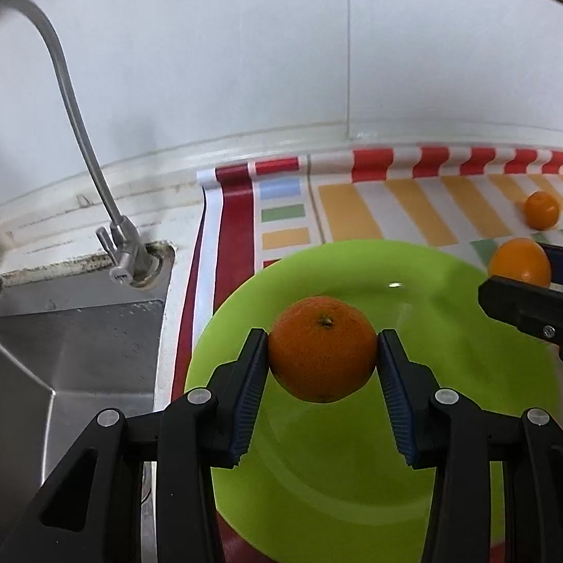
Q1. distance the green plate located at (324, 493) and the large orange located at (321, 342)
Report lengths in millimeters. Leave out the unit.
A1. 94

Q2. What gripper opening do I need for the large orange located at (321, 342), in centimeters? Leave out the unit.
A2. 3.8

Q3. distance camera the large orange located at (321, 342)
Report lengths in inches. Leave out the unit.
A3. 3.9

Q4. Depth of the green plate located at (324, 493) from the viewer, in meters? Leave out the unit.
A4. 0.126

